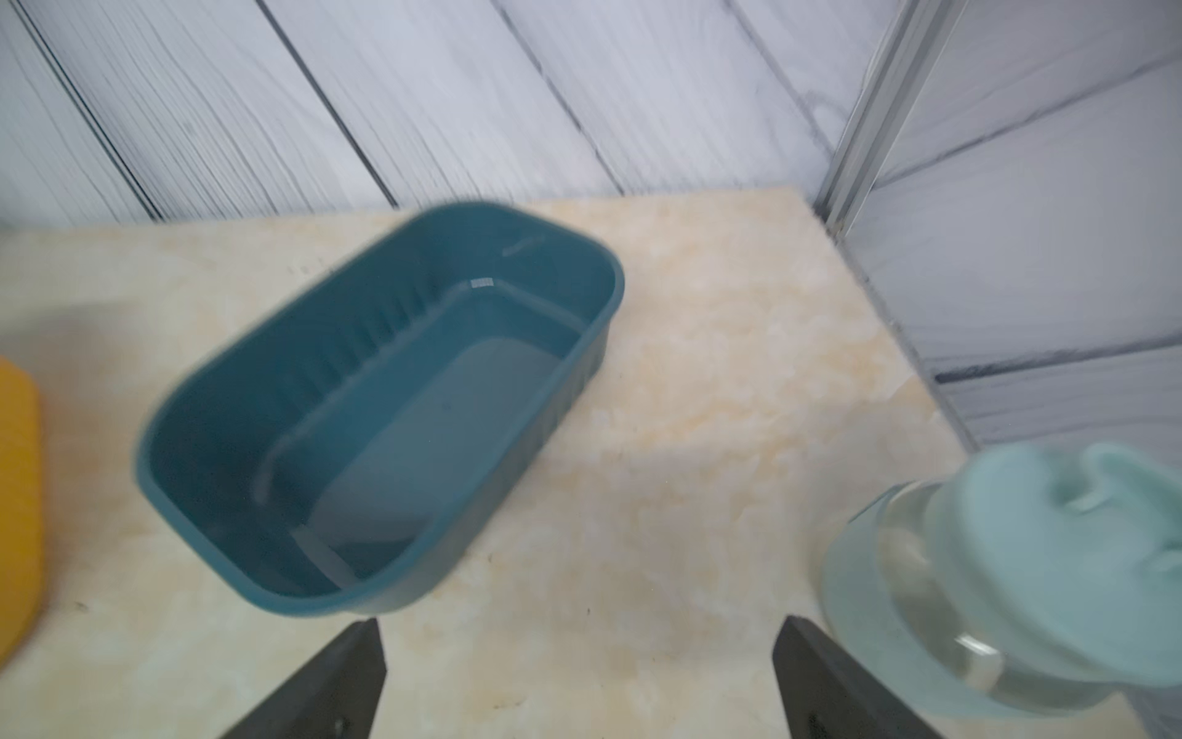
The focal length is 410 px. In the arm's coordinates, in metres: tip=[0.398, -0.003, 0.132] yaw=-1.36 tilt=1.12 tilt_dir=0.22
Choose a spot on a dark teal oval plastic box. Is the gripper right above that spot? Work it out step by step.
Dark teal oval plastic box: pixel (334, 455)
Going straight down, the gripper lands at: (591, 677)
Error right in the image ~ -0.148 m
Error up in the image ~ 0.100 m
Image right, in the arm's axes = (cos(yaw), sin(yaw)) = (cos(-1.36), sin(-1.36)) = (0.209, -0.978)
Image up, in the arm's axes = (-sin(yaw), cos(yaw)) = (0.978, 0.209)
Move = error right * image right + error up * image up = -0.148 * (0.209, -0.978) + 0.100 * (0.978, 0.209) = (0.067, 0.166) m
Goal = tip + move = (0.398, -0.003) + (0.067, 0.166) = (0.465, 0.163) m
Distance to move = sqrt(0.067**2 + 0.166**2) = 0.179 m
Lined up (within 0.02 m)? 0.179 >= 0.02, so no
